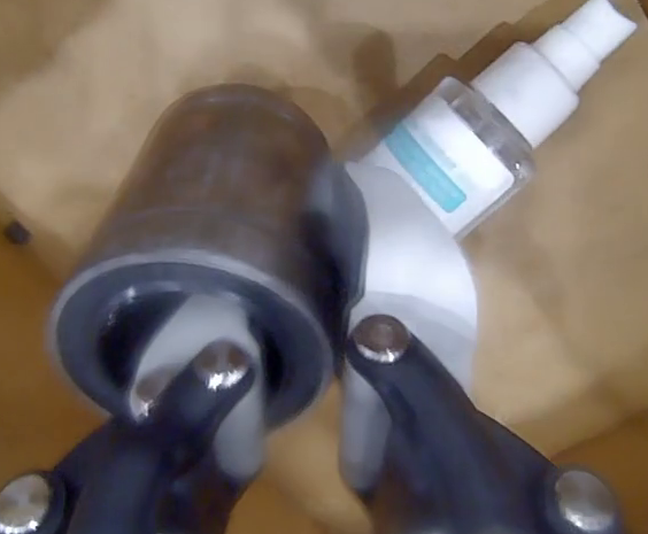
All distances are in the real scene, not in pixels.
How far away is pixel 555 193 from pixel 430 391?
13.1 cm

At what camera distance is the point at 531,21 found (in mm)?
165

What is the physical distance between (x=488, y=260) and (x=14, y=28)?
184 millimetres

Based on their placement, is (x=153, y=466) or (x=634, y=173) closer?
(x=153, y=466)

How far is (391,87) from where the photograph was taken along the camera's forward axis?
0.581 feet

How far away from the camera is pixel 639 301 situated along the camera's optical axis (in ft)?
0.68

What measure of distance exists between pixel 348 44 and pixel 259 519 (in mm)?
197

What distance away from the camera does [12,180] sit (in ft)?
0.66

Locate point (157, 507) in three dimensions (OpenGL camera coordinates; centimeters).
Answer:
(-2.3, -3.3, -7.8)

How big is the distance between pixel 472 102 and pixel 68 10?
133mm

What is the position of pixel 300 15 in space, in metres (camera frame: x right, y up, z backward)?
(-0.008, 0.079, -0.169)

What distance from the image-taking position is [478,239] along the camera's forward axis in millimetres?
201

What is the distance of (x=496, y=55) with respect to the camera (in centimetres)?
17.0

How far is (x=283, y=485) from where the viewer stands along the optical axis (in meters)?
0.26

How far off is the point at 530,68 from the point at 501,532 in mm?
121

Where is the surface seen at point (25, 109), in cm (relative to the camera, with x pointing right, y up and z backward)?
(-10.6, 5.5, -18.9)

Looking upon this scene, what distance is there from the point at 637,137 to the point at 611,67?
0.03m

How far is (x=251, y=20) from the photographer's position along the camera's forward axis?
0.561 ft

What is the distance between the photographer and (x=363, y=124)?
0.601 feet
